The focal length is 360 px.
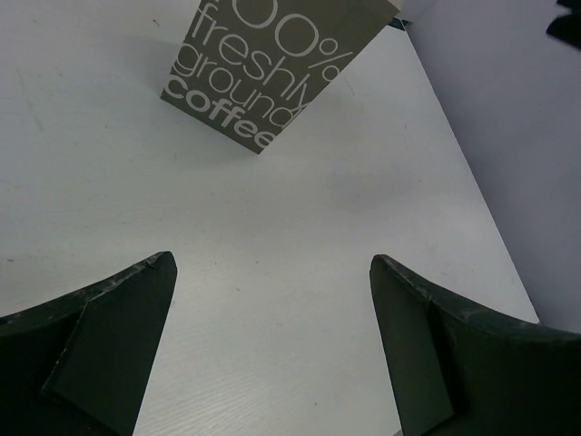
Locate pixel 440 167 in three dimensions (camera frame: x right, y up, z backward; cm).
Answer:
(29.1, 10.0, -65.8)

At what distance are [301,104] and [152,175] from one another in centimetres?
16.1

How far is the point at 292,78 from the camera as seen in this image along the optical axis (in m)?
0.324

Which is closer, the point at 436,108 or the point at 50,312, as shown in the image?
the point at 50,312

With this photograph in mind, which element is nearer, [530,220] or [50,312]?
[50,312]

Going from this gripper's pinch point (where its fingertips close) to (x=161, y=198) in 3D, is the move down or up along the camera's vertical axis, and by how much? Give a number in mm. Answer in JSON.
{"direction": "up", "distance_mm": 39}

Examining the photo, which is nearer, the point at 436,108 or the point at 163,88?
the point at 163,88

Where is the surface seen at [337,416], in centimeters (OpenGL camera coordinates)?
(5.5, -20.0, -36.4)

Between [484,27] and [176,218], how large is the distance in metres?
0.742

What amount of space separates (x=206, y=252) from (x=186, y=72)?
18.0 cm

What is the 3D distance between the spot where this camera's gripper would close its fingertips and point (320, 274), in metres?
0.275

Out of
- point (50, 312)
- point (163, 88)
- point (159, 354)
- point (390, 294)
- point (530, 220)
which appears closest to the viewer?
point (50, 312)

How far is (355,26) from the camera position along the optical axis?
27.3 cm

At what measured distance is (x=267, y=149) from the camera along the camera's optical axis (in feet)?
1.445

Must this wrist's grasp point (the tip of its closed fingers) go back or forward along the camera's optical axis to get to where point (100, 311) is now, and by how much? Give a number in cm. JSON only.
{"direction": "back", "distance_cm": 5.8}

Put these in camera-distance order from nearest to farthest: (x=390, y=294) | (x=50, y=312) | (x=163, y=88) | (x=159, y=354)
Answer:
(x=50, y=312) → (x=390, y=294) → (x=159, y=354) → (x=163, y=88)

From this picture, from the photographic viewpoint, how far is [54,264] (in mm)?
278

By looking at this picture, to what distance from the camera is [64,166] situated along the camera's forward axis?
30.7 centimetres

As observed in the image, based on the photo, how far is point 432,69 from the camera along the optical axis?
0.809m

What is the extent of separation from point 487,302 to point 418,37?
0.611m

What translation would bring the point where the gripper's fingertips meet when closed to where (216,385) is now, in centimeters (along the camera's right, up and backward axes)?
(-5.4, -12.7, -16.2)

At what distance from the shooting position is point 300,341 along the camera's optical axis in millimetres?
372

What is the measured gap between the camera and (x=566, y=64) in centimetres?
62.2

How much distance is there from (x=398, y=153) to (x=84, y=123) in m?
0.464

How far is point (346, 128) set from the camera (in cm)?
54.3

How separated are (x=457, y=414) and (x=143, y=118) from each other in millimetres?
371

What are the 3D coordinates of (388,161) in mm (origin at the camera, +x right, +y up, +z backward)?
(168, 97, -572)
